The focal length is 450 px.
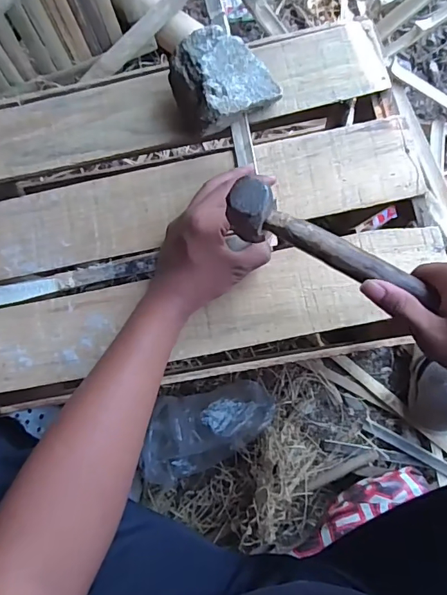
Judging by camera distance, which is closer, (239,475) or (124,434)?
(124,434)

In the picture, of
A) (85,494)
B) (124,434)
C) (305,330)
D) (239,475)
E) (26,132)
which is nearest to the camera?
(85,494)

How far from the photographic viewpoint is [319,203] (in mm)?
479

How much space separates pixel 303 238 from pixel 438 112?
2.051 ft

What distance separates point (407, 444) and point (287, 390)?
21.1cm

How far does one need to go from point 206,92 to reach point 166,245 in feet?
0.519

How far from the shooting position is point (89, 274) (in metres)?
0.491

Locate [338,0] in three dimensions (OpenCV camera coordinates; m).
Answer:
(0.218, -0.563, 0.819)

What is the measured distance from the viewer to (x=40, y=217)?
503 millimetres

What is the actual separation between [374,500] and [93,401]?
391 millimetres

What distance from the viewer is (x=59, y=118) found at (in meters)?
0.526

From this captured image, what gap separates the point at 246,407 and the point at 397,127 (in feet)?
1.502

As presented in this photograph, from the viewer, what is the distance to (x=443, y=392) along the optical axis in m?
0.667

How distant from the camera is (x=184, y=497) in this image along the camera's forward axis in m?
0.780

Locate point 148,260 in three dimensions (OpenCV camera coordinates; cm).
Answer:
(-8.2, -4.1, 48.4)

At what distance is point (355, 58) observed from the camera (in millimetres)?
489

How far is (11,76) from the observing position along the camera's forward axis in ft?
2.638

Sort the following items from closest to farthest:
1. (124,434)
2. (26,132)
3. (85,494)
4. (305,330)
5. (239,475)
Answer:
(85,494) < (124,434) < (305,330) < (26,132) < (239,475)

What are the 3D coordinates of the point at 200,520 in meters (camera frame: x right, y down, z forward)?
(-0.039, 0.367, 0.771)

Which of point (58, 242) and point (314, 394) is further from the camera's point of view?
point (314, 394)

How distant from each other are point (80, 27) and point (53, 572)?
0.815 m

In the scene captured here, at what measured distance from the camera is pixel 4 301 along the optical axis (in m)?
0.500
